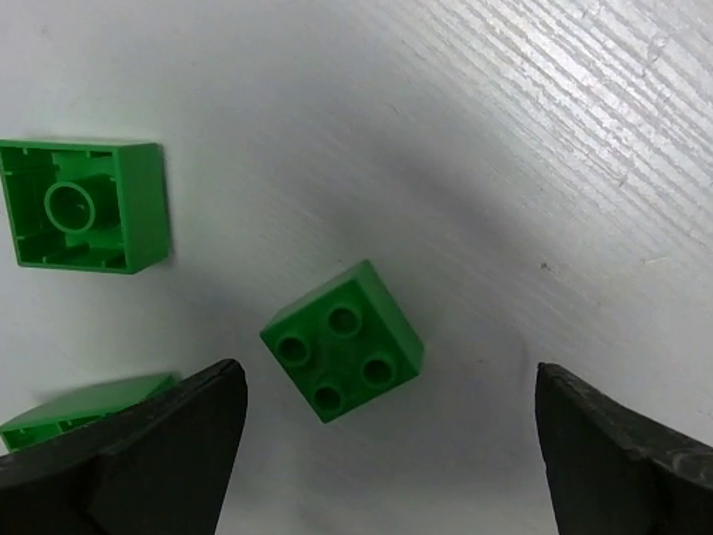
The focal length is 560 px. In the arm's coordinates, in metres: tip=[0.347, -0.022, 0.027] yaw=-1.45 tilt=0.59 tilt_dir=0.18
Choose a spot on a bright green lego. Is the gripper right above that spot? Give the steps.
Bright green lego: pixel (343, 342)
Where the gripper would land: (387, 375)
Error right in the image ≈ -0.011 m
Error up in the image ≈ 0.010 m
Image right, in the arm's axes = (cos(yaw), sin(yaw)) = (cos(-1.45), sin(-1.45)) = (0.121, -0.993)
Image up, in the arm's axes = (-sin(yaw), cos(yaw)) = (0.993, 0.121)
Move = error right · image right + error up · image up = -0.011 · (0.121, -0.993) + 0.010 · (0.993, 0.121) = (0.009, 0.012) m
New position = tip + move = (0.347, -0.022) + (0.009, 0.012) = (0.356, -0.010) m
Length of the move = √(0.009² + 0.012²) = 0.015 m
Lined up (within 0.02 m)? 0.015 < 0.02, so yes
